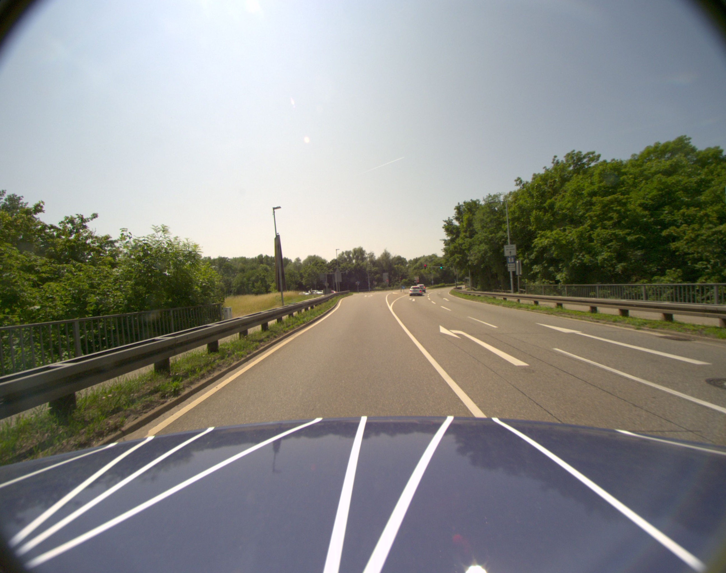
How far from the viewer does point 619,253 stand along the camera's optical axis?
50.1 feet

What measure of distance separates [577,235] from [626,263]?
3.19 metres

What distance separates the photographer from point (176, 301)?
360 inches

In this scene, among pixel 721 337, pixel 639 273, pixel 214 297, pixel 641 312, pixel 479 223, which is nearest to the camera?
pixel 721 337

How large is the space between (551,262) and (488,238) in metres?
6.09

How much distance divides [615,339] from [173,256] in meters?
13.6

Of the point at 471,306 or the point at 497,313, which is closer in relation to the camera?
the point at 497,313

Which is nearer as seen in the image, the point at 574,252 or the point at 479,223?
the point at 574,252

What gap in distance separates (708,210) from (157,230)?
81.6 ft

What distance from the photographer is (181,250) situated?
28.9 feet

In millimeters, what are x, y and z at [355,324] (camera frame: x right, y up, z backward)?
(-387, -1526, -10954)

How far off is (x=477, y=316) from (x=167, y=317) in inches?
508

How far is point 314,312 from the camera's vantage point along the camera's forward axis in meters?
13.9

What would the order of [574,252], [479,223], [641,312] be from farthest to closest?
[479,223] > [574,252] > [641,312]

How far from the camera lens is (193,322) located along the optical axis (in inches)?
352

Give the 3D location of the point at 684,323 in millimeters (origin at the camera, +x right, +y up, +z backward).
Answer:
(10233, -1081, -8162)

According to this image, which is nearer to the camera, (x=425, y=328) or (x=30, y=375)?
(x=30, y=375)

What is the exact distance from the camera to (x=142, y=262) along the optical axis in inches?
301

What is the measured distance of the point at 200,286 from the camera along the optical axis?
9.69 meters

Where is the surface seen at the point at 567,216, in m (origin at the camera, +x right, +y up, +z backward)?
(17.47, 6.22, -21.92)

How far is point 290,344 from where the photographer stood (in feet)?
24.4

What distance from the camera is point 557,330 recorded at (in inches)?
344

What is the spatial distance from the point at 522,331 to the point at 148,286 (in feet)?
41.0
